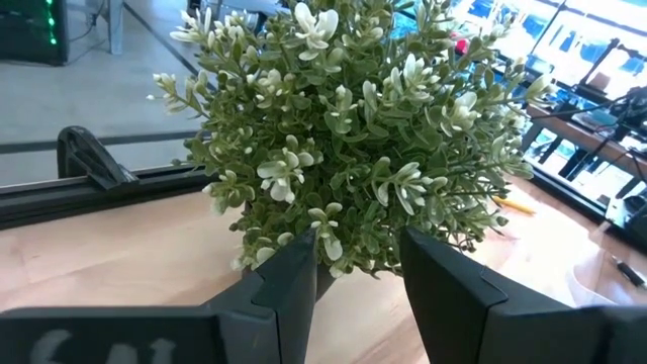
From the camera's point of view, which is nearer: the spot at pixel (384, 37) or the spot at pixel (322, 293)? spot at pixel (384, 37)
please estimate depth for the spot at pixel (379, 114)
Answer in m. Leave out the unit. 0.132
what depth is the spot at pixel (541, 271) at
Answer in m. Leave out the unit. 0.407
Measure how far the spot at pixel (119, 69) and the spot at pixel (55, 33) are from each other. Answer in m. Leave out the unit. 0.356
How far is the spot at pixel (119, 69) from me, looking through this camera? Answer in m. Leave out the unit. 2.159
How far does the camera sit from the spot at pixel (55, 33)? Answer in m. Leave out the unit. 1.893
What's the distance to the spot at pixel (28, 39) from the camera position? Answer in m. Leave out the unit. 1.830
